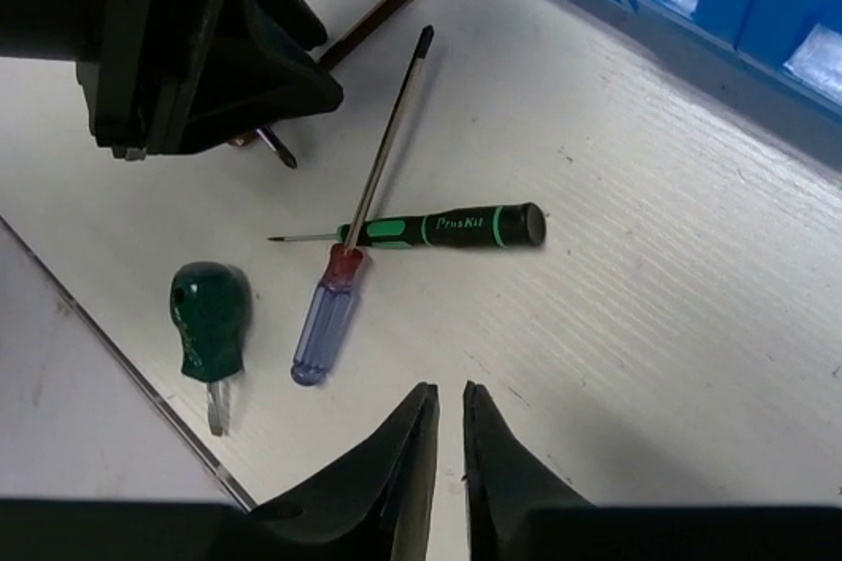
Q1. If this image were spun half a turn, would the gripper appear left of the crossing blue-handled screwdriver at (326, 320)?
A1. yes

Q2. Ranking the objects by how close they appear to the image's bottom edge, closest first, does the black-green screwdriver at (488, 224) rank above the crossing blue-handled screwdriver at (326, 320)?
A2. no

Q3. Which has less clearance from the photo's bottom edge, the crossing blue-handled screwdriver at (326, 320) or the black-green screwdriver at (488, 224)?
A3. the crossing blue-handled screwdriver

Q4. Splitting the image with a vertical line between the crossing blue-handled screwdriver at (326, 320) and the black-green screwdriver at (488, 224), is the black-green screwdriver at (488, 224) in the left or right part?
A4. right

